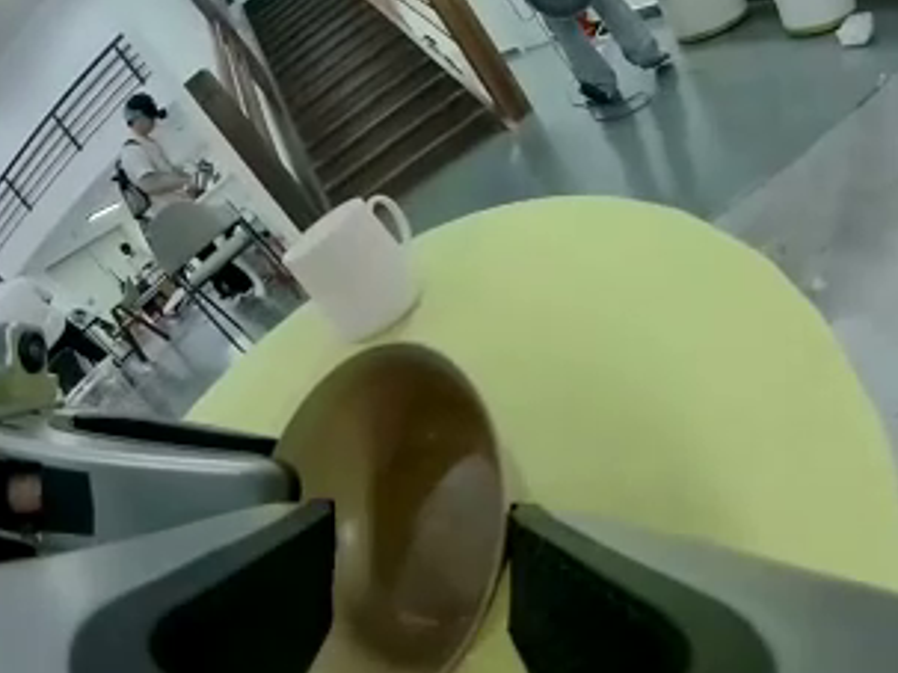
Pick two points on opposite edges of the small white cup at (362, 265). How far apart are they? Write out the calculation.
True span: about 9.5 cm
Edge pixels: (329, 215), (398, 318)
Span in pixels = sqrt((398 - 329)^2 + (318 - 215)^2) = 124 px
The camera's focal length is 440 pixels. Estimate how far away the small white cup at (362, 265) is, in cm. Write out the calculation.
Distance from the camera = focal length * true span / span in pixels = 440 * 9.5 / 124 = 33.7 cm
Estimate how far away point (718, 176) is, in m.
0.980
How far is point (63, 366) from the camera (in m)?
2.840
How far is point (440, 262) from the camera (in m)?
0.392
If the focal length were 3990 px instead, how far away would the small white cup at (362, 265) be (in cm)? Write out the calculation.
Distance from the camera = focal length * true span / span in pixels = 3990 * 9.5 / 124 = 305.7 cm
